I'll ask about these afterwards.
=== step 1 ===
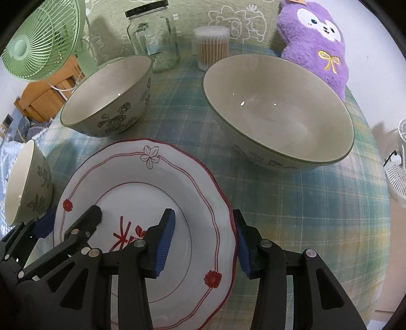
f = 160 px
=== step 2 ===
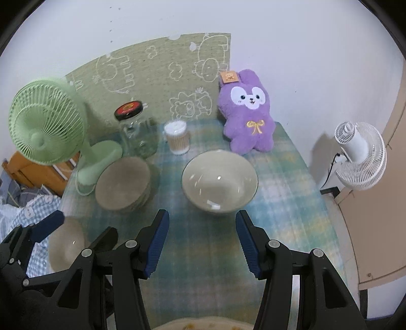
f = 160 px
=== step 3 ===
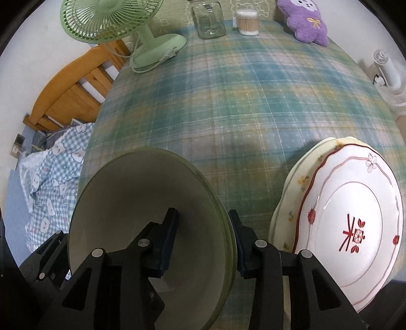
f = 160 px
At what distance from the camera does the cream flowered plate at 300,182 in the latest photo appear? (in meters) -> The depth is 0.114 metres.
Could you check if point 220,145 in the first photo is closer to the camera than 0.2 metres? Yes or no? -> yes
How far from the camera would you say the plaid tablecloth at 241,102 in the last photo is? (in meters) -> Its depth is about 0.202 metres.
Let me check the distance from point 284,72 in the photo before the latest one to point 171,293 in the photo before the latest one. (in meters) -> roughly 0.595 metres
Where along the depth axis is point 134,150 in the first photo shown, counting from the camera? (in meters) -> 0.128 metres or so.
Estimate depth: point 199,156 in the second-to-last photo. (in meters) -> I'd estimate 0.286 metres.
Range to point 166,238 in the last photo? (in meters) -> Maybe 0.081 metres.
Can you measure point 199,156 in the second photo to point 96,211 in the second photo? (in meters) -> I get 0.272 metres.
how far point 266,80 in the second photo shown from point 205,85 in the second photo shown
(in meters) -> Estimated: 0.181 metres.
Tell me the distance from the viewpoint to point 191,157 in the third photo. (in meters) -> Somewhere near 0.191 metres.
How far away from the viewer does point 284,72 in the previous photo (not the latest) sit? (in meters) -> Roughly 0.344 metres from the viewpoint.
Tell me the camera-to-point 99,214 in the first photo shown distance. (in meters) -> Depth: 0.125 metres.
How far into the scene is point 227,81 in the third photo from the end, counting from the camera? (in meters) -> I'd say 0.113 metres.
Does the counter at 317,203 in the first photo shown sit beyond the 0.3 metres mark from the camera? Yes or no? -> no
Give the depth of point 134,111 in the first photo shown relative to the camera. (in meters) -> Point 134,111 in the first photo shown sits about 0.138 metres away.
